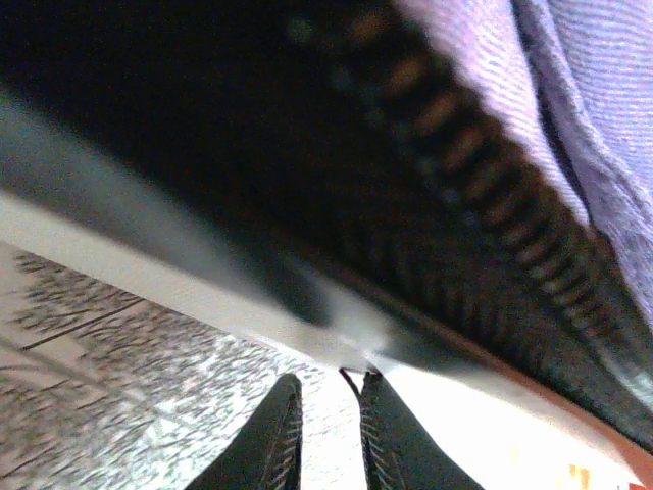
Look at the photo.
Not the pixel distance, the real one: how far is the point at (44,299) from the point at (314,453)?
The distance separating the point at (44,299) and the point at (314,453) is roughly 10.1 centimeters.
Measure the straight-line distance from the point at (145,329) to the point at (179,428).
Measured in 3D, the distance from the point at (145,329) to the point at (179,428) is 2.9 centimeters.
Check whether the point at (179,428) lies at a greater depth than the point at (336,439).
no
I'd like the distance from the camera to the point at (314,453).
Seen from the camera, the point at (314,453) lies at a depth of 14.1 centimeters.
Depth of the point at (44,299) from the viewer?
The range from the camera to the point at (44,299) is 8.9 centimeters.
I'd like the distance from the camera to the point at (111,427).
From where the picture was taken, the point at (111,427) is about 9.7 centimeters away.
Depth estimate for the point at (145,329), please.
As far as I can tell, the point at (145,329) is 10.4 centimeters from the camera.
